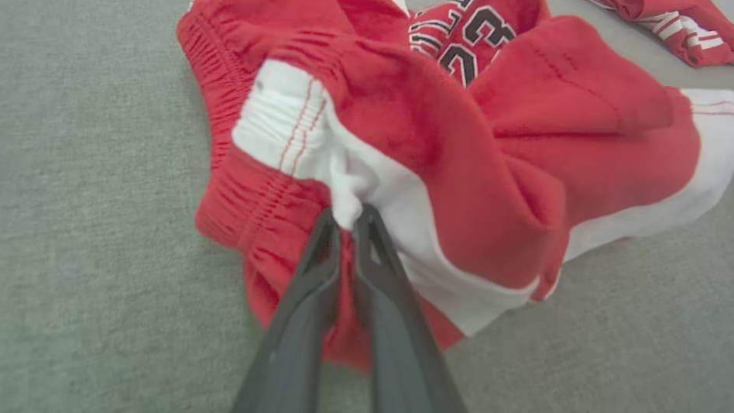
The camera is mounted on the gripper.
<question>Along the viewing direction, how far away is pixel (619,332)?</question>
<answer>0.164 m.</answer>
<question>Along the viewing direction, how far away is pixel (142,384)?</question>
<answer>0.108 m.</answer>
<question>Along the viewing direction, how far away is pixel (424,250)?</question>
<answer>0.102 m.</answer>
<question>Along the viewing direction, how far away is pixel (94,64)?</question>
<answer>0.175 m.</answer>
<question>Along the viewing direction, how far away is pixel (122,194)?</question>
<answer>0.138 m.</answer>
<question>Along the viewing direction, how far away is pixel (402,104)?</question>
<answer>0.102 m.</answer>
